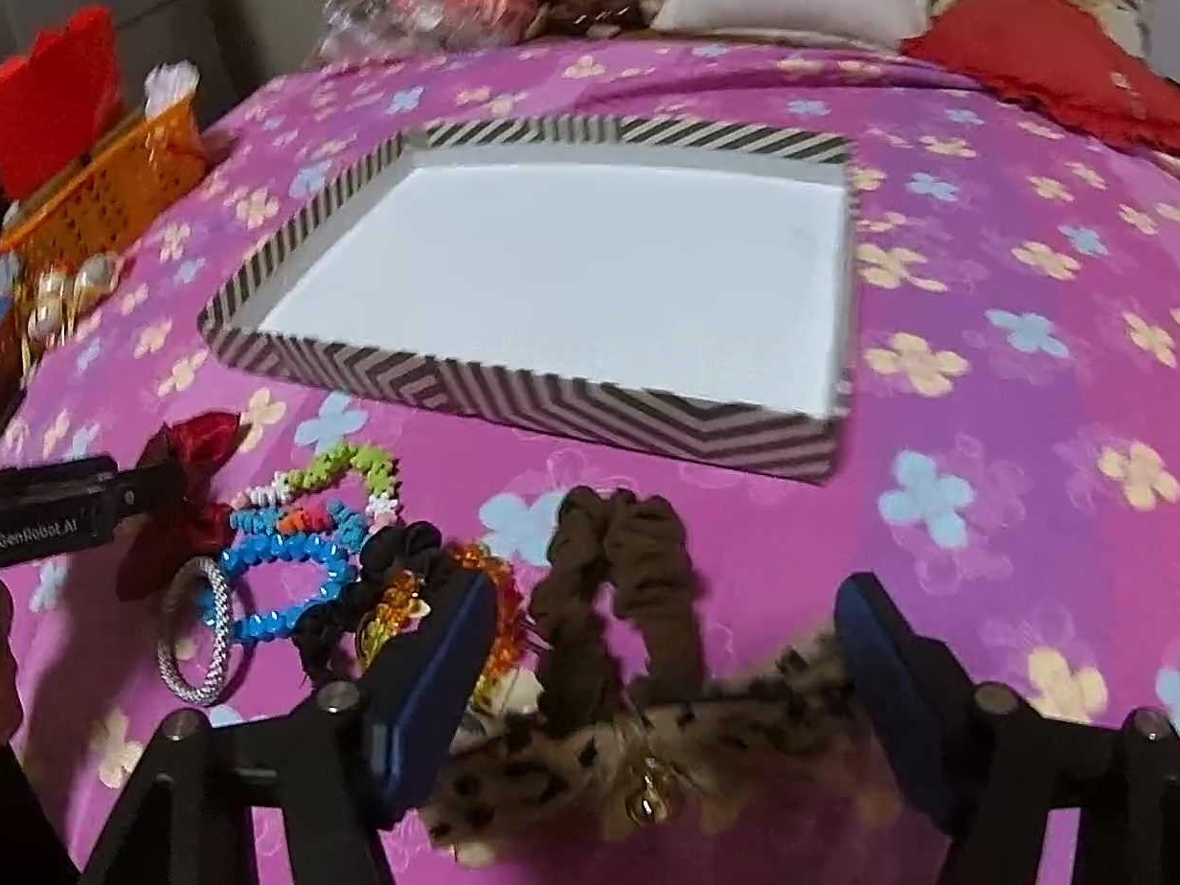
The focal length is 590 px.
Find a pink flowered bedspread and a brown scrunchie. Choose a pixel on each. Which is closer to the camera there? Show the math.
Pink flowered bedspread: at (1070, 269), depth: about 27.3 cm
Brown scrunchie: at (619, 585), depth: about 16.8 cm
Compare the depths: 16.8 < 27.3
Closer: brown scrunchie
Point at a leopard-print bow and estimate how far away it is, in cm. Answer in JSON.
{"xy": [590, 757], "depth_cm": 12.8}
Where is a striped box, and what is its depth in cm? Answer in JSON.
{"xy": [533, 398], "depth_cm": 20.1}
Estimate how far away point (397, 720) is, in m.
0.070
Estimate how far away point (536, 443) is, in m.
0.218
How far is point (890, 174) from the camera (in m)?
0.342
